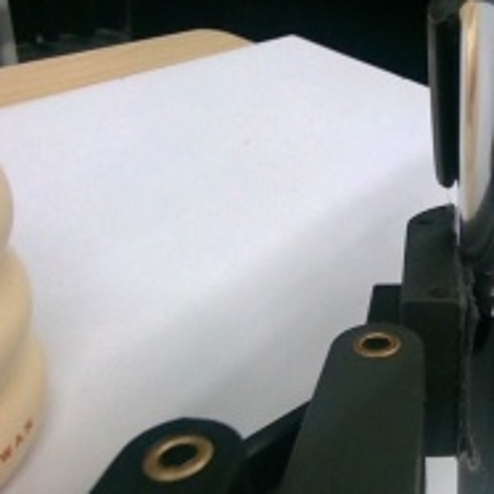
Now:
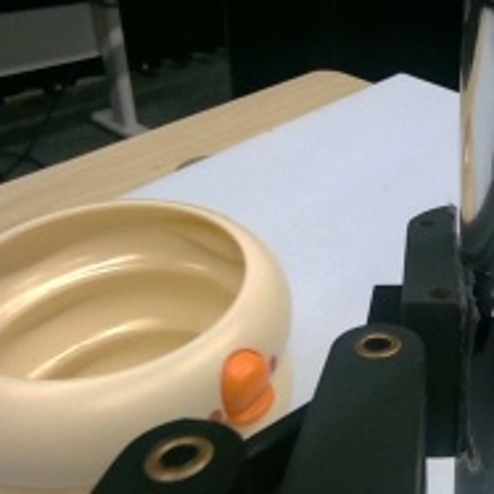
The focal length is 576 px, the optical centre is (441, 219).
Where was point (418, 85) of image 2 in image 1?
[309, 48]
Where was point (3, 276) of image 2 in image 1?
out of view
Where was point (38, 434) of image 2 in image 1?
out of view
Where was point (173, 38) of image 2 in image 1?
[73, 11]
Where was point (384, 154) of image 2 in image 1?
[254, 111]
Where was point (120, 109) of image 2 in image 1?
hidden
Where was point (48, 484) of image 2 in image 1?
out of view
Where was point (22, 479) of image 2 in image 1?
out of view
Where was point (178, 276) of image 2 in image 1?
out of view
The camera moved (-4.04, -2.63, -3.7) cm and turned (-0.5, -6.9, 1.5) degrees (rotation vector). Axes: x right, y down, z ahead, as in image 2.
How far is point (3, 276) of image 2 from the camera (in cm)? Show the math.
Same point in image 1: out of view, so can't triangulate
Estimated depth ≈ 17.9 cm
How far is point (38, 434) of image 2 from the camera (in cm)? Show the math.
Same point in image 1: out of view, so can't triangulate
Estimated depth ≈ 13.6 cm
